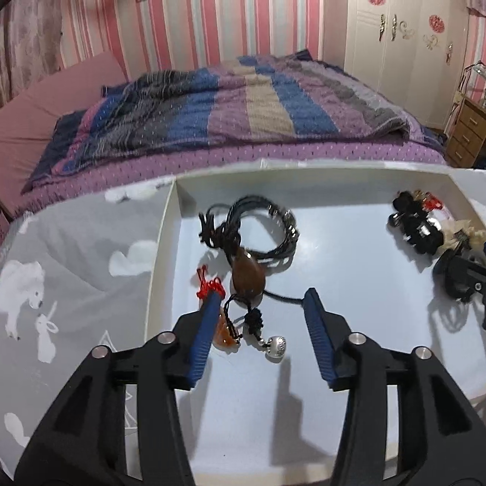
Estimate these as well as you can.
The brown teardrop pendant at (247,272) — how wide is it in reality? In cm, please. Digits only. 2.4
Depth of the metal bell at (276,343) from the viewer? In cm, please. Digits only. 14.8
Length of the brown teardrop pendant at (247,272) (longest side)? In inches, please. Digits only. 1.3
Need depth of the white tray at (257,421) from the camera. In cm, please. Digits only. 11.6
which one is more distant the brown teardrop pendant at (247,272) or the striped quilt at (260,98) striped quilt
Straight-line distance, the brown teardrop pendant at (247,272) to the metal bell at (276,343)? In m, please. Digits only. 0.055
